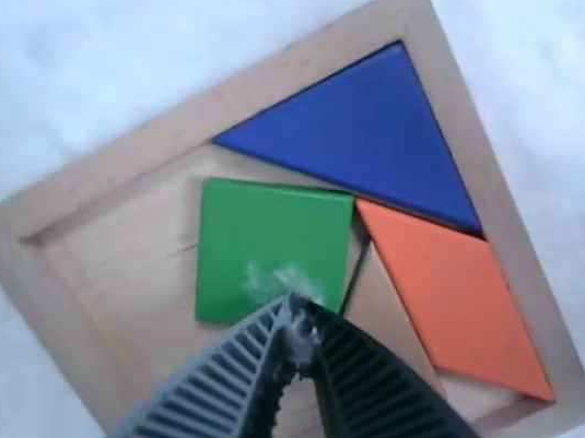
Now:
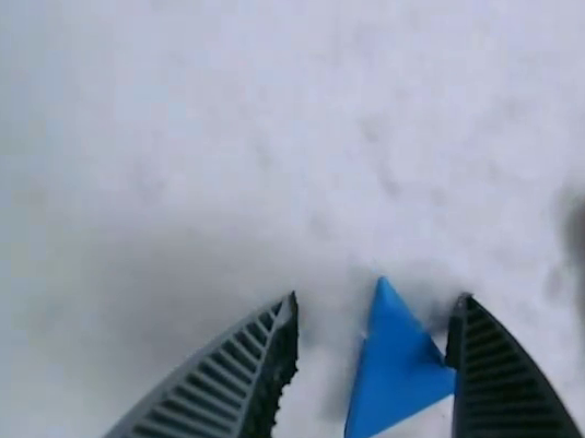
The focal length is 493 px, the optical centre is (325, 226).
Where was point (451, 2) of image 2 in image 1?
out of view
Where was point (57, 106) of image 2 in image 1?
out of view
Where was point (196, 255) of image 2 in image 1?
out of view
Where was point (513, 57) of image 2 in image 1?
out of view
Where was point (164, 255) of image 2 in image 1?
out of view
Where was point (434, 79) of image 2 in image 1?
out of view
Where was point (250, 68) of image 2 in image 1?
out of view
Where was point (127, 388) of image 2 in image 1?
out of view
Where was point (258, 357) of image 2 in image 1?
on the gripper
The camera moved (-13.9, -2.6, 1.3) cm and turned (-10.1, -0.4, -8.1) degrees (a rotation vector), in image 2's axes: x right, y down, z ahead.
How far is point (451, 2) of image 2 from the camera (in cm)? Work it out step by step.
In image 1: out of view, so can't triangulate
Depth ≈ 9.3 cm
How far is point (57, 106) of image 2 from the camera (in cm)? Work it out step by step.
In image 1: out of view, so can't triangulate
Depth ≈ 10.1 cm
